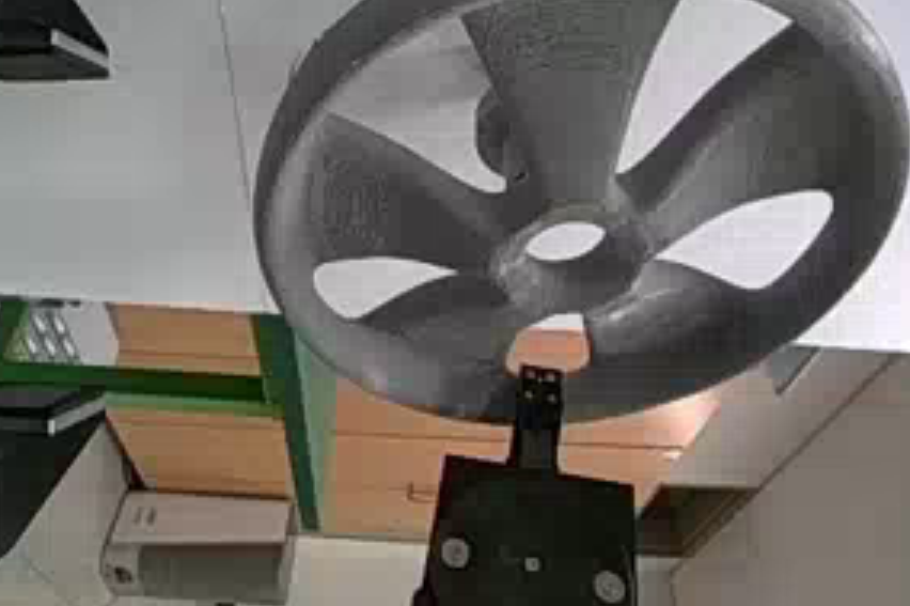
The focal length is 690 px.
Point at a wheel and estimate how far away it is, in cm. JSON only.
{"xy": [703, 331], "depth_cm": 39.3}
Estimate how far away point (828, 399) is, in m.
2.192
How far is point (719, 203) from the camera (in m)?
0.316
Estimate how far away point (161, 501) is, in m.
2.223
